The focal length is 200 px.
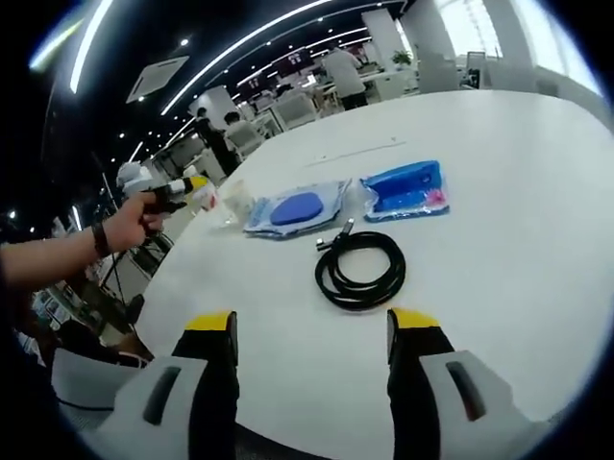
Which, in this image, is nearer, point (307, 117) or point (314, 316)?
point (314, 316)

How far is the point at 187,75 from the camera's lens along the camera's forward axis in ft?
9.61

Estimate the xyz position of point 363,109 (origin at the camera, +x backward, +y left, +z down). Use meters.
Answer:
(-0.808, -0.266, -0.564)

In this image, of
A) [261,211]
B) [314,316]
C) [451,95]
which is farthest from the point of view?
[451,95]

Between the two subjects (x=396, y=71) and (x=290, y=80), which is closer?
(x=396, y=71)

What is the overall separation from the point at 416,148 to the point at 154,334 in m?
0.70

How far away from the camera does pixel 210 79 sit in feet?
11.99

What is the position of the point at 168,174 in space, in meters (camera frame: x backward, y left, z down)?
(-4.469, 3.795, -1.503)

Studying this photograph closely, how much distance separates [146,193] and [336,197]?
34.5 centimetres

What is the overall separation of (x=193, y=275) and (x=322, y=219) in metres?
0.31

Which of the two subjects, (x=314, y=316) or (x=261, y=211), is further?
(x=261, y=211)

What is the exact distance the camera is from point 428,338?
0.07 meters

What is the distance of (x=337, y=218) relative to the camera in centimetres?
32.1

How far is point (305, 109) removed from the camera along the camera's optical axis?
2.16 meters

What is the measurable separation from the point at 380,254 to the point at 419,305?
8.3 cm

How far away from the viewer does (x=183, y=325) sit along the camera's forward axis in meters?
0.29

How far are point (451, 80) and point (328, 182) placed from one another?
2037mm

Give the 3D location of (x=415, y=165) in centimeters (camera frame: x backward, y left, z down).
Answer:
(-25.6, -15.9, -9.4)

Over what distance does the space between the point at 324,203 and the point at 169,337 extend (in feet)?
1.28

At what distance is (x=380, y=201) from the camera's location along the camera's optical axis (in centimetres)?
28.7

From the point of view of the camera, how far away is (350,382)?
143mm

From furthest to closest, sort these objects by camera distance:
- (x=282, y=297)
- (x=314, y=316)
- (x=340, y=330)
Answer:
(x=282, y=297)
(x=314, y=316)
(x=340, y=330)

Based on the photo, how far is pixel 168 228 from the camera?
1695mm
